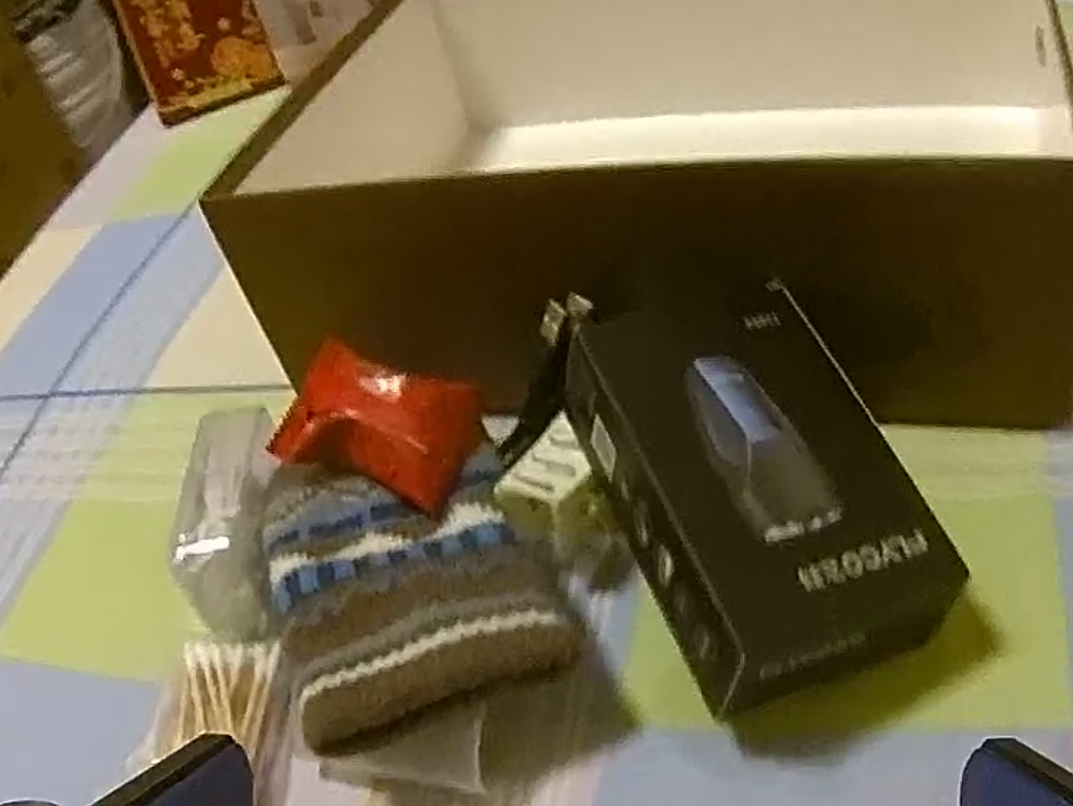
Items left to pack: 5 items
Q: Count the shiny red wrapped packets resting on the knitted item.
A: There is one shiny red packet on the knitted item.
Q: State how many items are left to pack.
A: There are 5 items left to pack.
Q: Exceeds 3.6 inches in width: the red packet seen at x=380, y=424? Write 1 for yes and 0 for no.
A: 0
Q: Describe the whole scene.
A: A large open box with a pale interior stands on a table covered with a colourful cloth. In front of it is a cluster of small items, including a striped knitted item, a shiny red packet, a black product box and some cotton swabs. Two dark gripper tips show at the bottom edge.
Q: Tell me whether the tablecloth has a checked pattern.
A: Yes, it does.
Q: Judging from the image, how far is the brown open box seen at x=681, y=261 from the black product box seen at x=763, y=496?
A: ~4.2 inches
